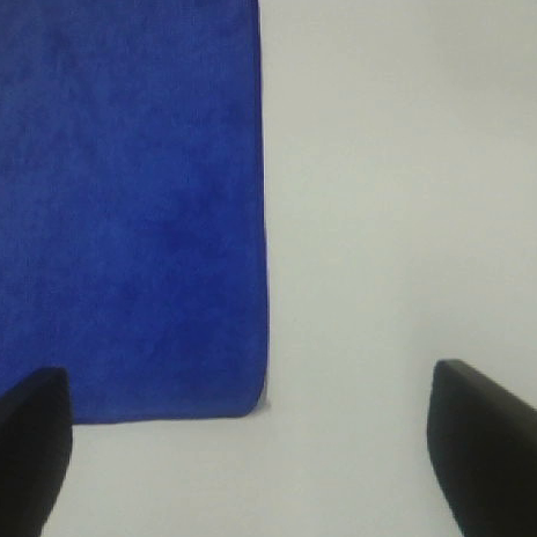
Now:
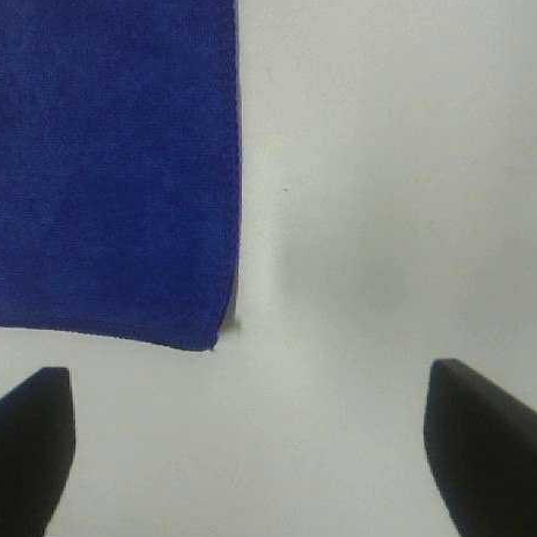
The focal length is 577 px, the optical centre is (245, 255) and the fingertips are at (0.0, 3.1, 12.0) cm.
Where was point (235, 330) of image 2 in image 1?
[266, 409]
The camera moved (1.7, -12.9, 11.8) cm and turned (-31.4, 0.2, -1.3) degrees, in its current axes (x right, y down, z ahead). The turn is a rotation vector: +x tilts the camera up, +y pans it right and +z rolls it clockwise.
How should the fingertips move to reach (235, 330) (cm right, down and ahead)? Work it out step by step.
In image 1: (266, 409)
Lens distortion: small
Corrected for the turn = (266, 409) rotated by (31.4, -0.2, 1.3) degrees = (264, 85)
Shift in y = 85 - 330 = -245 px
Pixels from centre = 85 - 255 = -170 px
Depth = (focal length × move down - pixels from centre × move ahead) / shift = (577 × (-12.9) - (-170) × 11.8) / (-245) = (-7443.3 - (-2006)) / (-245) = -5437.3 / (-245) = 22.2 cm
Right of the camera = (x - centre x) × depth / focal length = (235 - 245) × 22.2 / 577 = -0.4 cm
Down from the camera = (y - centre y) × depth / focal length = (330 - 255) × 22.2 / 577 = 2.9 cm
From the fingertips = (right, down, depth) - fingertips = (-0.4, 2.9, 22.2) - (0.0, 3.1, 12.0) = (-0.4, -0.2, 10.2) cm
Would the fingertips close on that exact spot? no
